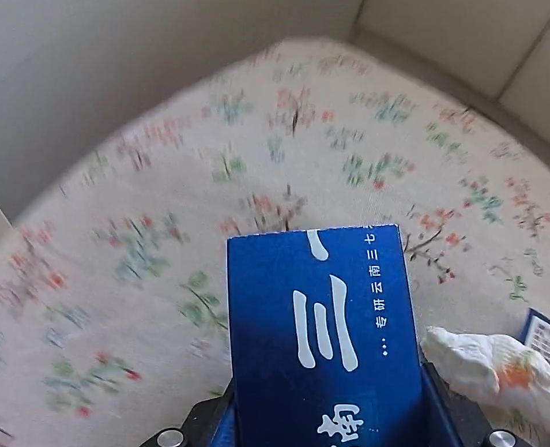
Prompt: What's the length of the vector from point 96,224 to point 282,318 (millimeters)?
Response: About 152 mm, straight-line.

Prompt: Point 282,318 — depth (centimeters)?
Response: Close to 9.9 cm.

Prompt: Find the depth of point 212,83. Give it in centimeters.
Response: It's roughly 29.0 cm from the lens.

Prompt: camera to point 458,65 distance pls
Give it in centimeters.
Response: Around 70.5 cm.

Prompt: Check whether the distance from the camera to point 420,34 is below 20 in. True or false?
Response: False

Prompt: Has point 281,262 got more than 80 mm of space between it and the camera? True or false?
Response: True

